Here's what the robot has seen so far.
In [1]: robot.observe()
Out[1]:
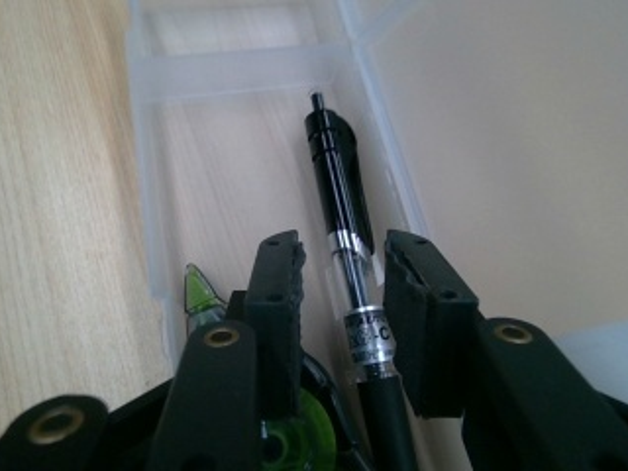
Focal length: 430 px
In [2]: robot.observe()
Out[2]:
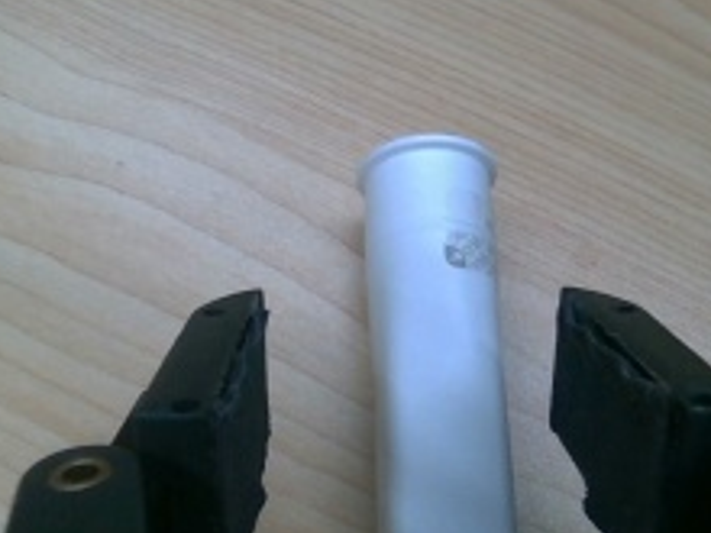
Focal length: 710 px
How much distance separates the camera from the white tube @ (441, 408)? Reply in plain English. Looking through the camera, the white tube @ (441, 408) is about 111 mm away.
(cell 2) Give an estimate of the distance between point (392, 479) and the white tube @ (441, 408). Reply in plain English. The direct distance between point (392, 479) and the white tube @ (441, 408) works out to 13 mm.
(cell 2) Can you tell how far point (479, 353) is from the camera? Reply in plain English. Point (479, 353) is at a depth of 115 mm.
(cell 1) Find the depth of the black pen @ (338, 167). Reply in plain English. The distance from the camera to the black pen @ (338, 167) is 135 mm.
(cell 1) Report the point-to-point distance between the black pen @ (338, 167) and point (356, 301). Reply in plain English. The distance separating the black pen @ (338, 167) and point (356, 301) is roughly 51 mm.
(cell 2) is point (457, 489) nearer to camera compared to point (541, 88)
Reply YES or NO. YES
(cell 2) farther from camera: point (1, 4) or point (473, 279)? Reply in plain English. Between point (1, 4) and point (473, 279), the object deeper in the scene is point (1, 4).
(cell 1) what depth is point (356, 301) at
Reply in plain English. Relative to the camera, point (356, 301) sits at a depth of 100 mm.
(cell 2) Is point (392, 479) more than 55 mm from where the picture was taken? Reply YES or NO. YES
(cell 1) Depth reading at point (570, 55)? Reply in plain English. The distance between the lens and point (570, 55) is 185 mm.
